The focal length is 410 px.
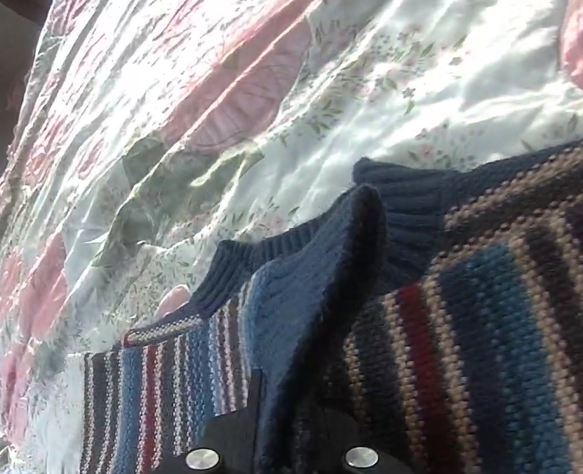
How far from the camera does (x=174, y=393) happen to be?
0.886 feet

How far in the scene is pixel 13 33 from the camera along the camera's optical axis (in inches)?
52.67

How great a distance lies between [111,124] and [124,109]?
0.111 feet

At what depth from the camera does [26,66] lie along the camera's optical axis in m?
1.515

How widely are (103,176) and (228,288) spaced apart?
293 mm

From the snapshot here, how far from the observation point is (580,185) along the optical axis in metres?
0.132

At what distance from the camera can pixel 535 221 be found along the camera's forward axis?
0.143 m

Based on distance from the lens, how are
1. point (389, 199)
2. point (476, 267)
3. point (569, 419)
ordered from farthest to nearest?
1. point (389, 199)
2. point (476, 267)
3. point (569, 419)

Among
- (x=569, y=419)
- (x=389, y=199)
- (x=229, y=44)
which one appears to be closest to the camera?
(x=569, y=419)

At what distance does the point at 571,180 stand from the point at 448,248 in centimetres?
6.3

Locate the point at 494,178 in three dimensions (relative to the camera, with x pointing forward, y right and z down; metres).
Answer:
(0.163, 0.089, -0.027)

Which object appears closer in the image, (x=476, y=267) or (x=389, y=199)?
(x=476, y=267)

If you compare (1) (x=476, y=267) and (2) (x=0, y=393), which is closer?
(1) (x=476, y=267)

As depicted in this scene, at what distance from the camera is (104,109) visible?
1.878 feet

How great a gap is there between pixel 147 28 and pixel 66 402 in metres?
0.566

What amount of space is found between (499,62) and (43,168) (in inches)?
32.04

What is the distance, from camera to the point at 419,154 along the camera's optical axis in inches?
8.11

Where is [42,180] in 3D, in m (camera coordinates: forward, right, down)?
(0.699, -0.494, -0.123)

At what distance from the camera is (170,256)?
0.355m

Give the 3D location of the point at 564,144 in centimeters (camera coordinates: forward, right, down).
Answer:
(14.3, 11.7, -4.2)

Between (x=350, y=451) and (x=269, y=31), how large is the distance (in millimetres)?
341

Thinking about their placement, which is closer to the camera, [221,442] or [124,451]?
[221,442]

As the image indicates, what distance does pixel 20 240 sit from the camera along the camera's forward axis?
690mm
